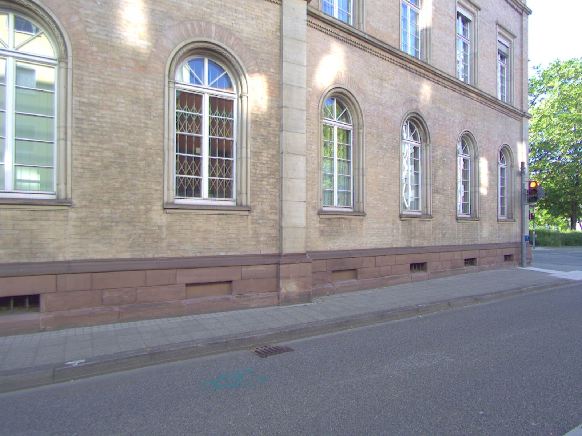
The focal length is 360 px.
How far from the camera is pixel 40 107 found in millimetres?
5606

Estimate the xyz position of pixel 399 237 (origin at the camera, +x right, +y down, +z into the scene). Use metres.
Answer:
(2.95, 0.52, 9.82)

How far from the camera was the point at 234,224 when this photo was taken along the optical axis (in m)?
6.51

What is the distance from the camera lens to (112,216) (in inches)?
217

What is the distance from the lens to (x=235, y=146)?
666 centimetres

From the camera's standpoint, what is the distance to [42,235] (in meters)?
5.08

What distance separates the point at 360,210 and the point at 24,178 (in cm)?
671

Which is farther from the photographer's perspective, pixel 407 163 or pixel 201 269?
pixel 407 163

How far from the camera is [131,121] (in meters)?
5.65

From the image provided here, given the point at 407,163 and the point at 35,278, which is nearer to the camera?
the point at 35,278

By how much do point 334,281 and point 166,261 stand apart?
3.86m

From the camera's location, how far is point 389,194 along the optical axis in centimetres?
952

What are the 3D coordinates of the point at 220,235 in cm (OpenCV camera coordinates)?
(-125, 30, 635)

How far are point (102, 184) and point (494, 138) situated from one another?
13.5m

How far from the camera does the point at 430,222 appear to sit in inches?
424

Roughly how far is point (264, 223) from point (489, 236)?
10.00 meters

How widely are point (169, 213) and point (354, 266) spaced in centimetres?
454

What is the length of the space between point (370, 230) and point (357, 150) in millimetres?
1942

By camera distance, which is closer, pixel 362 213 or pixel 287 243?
pixel 287 243

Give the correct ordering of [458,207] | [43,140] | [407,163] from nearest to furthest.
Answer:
[43,140] < [407,163] < [458,207]

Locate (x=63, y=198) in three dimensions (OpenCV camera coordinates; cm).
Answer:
(-334, -28, 517)

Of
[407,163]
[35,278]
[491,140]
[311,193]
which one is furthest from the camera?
[491,140]

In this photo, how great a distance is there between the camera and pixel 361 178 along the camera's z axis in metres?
8.81
